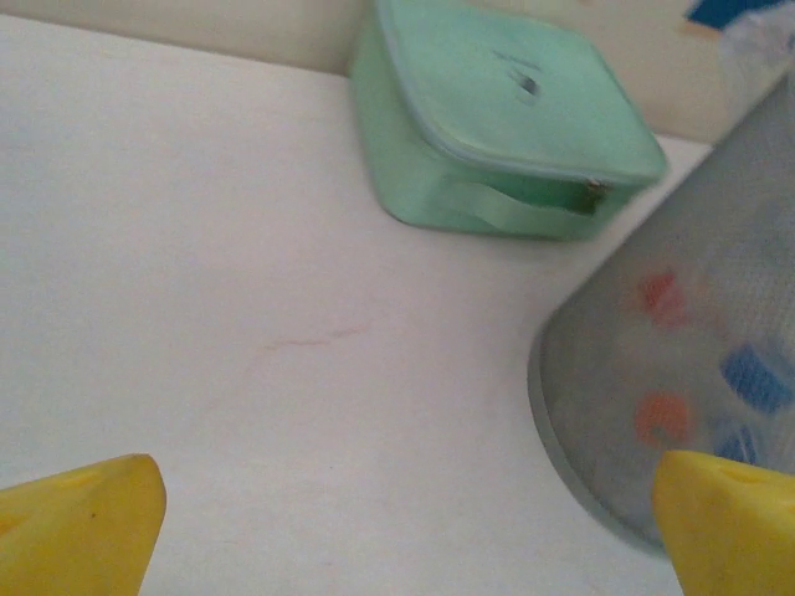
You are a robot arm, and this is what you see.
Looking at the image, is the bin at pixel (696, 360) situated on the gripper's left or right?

Right

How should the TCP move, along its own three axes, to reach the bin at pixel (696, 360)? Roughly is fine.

Right: 6 in, down: 3 in, forward: 6 in

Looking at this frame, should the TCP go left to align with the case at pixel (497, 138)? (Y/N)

N

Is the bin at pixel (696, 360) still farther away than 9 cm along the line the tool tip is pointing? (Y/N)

Y

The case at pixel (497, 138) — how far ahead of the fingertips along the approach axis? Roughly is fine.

12 in

